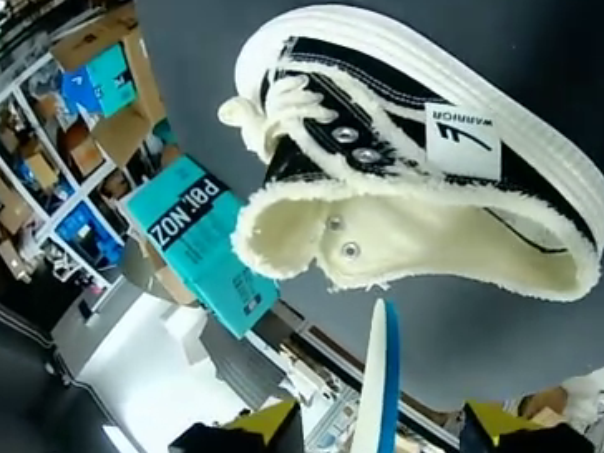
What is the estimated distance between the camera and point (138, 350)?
3280mm

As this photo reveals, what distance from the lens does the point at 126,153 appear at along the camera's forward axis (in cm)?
146.0

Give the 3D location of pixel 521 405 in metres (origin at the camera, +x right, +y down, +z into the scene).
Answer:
(1.101, 0.916, 1.353)

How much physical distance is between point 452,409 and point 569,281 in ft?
1.786

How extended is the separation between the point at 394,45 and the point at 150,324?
150.62 inches

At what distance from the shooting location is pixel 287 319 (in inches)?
81.20

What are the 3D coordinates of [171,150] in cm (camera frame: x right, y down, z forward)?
(-77.1, -45.2, 191.2)

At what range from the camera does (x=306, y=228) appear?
17.9cm

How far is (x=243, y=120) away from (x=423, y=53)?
108 millimetres

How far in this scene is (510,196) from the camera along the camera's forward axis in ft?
0.407

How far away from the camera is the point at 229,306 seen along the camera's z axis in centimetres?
62.3

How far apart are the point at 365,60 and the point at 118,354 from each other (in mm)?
4009

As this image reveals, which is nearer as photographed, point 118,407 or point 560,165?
point 560,165

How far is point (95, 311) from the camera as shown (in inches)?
135.10

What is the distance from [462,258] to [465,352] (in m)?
0.253

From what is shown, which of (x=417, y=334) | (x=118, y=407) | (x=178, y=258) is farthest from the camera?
(x=118, y=407)

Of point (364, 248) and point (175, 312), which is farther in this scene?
point (175, 312)

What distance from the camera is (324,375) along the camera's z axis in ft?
4.502

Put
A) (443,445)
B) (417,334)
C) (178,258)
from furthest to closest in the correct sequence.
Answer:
(443,445)
(178,258)
(417,334)

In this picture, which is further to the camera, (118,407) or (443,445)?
(118,407)

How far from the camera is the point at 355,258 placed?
19.3 cm

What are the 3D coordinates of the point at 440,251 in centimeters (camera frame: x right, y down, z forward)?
(7.7, 1.3, 18.3)

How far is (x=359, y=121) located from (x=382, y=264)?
80 mm
